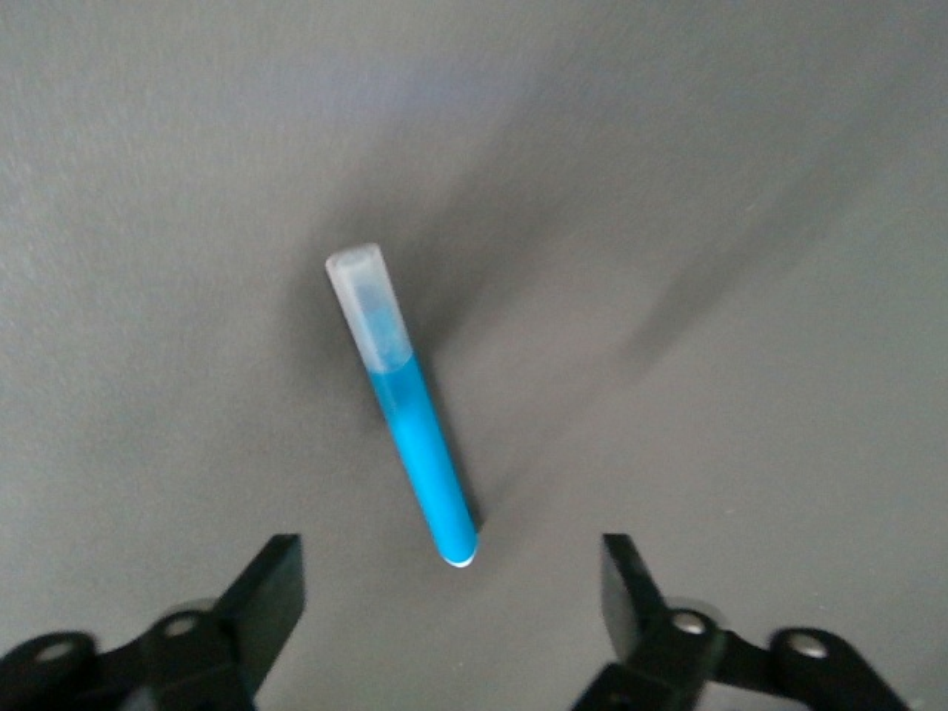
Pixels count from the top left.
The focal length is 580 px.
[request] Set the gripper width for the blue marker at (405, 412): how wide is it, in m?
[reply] ~0.017 m.
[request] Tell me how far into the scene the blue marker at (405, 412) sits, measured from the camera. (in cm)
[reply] ~18.9 cm.
